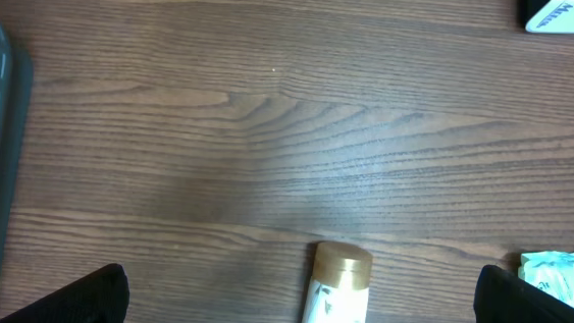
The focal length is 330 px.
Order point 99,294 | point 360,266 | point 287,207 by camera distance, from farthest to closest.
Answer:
point 287,207
point 360,266
point 99,294

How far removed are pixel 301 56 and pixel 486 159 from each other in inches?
8.02

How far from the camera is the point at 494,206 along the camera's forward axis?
1.008 feet

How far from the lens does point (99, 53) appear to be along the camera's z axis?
1.039 ft

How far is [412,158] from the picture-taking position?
31.0 centimetres

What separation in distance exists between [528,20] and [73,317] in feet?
1.286

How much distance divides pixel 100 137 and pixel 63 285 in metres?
0.138

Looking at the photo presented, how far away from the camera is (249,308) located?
0.980 ft

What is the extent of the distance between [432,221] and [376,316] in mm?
102

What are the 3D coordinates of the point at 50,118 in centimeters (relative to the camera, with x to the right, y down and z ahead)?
(-21.9, -4.0, 31.2)

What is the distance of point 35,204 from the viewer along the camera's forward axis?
0.305 metres

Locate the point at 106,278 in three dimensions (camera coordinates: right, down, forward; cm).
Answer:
(-4.6, 3.0, 8.5)

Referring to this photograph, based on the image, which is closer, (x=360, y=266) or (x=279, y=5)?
(x=360, y=266)

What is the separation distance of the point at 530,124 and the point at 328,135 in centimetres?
19.9

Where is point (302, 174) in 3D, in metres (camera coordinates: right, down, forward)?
(0.015, 0.012, 0.308)

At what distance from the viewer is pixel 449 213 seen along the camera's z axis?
1.006ft

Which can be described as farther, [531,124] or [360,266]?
[531,124]

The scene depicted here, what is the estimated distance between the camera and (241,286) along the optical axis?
30.0 cm

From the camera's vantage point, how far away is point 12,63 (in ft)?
0.912

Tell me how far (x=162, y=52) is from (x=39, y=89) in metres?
0.119

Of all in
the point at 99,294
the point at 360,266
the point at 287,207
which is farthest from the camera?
the point at 287,207

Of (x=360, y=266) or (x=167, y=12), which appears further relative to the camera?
(x=167, y=12)

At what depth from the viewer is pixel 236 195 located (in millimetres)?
307
